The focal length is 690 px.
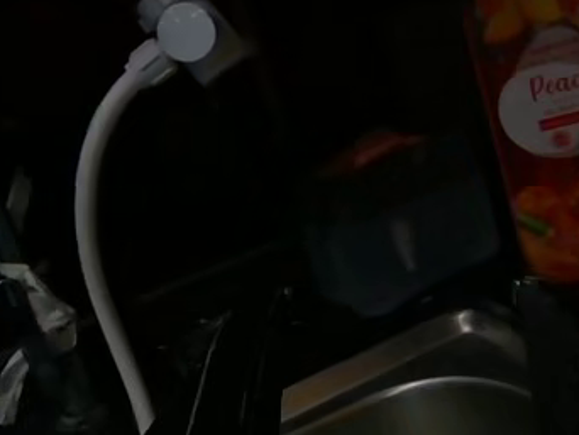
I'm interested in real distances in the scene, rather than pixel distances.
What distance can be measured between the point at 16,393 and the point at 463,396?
28.6 cm

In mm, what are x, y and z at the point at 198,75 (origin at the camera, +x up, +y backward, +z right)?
(78, -378, -49)

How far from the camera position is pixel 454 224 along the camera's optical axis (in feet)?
1.70

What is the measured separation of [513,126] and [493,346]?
15.7cm

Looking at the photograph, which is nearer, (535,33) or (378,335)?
(535,33)

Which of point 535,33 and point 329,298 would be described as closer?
point 535,33

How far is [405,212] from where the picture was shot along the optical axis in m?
0.50

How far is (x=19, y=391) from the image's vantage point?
1.448ft

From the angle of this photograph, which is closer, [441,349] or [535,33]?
[535,33]

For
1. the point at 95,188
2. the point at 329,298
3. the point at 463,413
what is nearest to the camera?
the point at 95,188

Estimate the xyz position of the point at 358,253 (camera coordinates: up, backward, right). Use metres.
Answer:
(-0.026, -0.499, 0.051)

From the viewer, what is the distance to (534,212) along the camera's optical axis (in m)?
0.44

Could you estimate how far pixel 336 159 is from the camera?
0.53 m

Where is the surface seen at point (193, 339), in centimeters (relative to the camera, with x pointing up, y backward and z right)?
(-9.4, -53.7, -7.2)

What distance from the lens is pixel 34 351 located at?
0.43 metres

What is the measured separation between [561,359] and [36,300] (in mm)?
397

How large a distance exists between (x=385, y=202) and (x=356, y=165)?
0.112 ft

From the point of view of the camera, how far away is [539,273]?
453mm

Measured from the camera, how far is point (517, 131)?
42.2 centimetres

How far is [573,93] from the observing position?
40.4 cm

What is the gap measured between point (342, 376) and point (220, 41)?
24.8cm

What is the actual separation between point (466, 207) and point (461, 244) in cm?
2.9

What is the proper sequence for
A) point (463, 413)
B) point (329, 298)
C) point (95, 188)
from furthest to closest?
point (329, 298)
point (463, 413)
point (95, 188)
